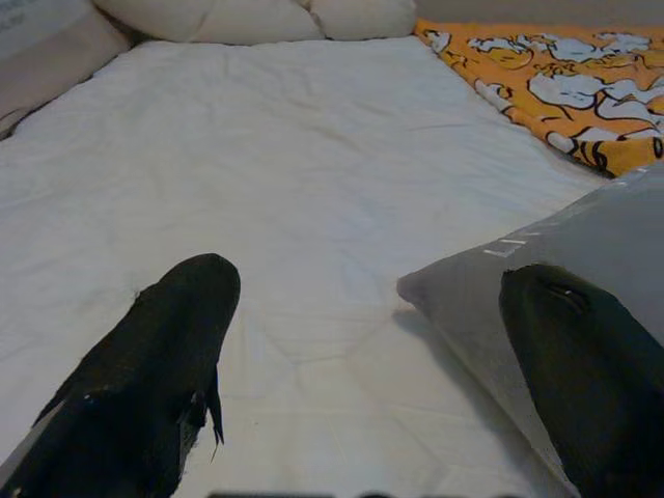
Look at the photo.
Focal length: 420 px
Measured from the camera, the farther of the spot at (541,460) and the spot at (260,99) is the spot at (260,99).
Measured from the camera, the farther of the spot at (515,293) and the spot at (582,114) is the spot at (582,114).
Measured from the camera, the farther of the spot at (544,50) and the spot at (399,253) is the spot at (544,50).
